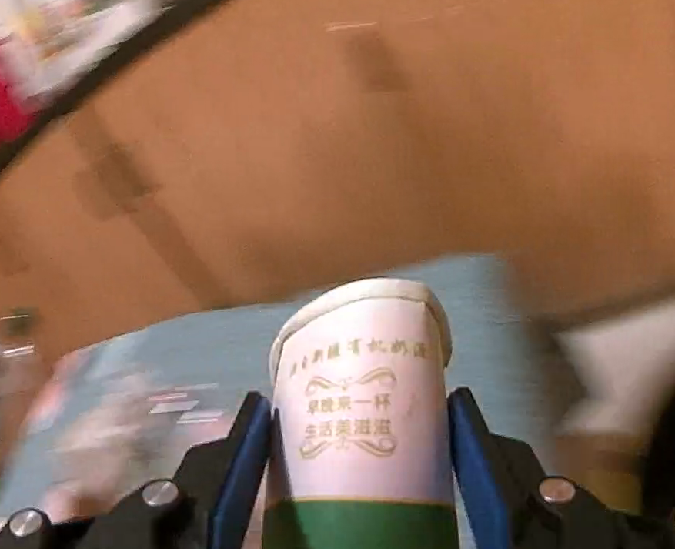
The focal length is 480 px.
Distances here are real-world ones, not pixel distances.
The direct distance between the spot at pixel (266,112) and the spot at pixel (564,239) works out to 495 mm.
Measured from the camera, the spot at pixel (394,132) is 627 mm away.
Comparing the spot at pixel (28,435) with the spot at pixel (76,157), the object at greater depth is the spot at pixel (76,157).
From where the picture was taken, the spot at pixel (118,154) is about 720 mm away.
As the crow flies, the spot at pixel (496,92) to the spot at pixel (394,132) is 150 mm.
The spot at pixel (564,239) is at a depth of 693 mm.
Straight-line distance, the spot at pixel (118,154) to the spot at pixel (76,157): 90 mm.
